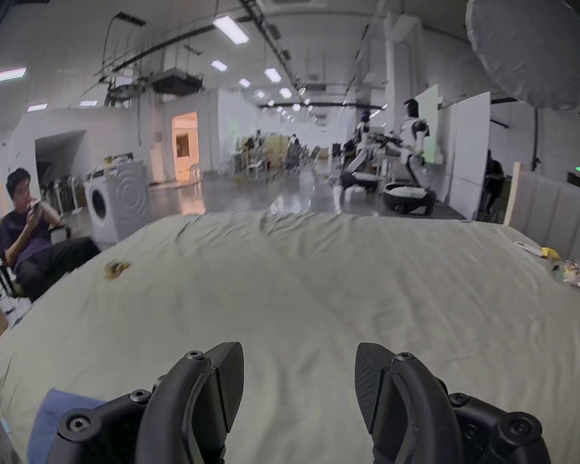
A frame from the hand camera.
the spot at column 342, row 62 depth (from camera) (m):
5.97
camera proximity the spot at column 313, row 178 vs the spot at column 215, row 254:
spot at column 215, row 254
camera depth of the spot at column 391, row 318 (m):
0.36
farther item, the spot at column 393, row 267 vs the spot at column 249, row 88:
spot at column 249, row 88
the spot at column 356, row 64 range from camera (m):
5.81
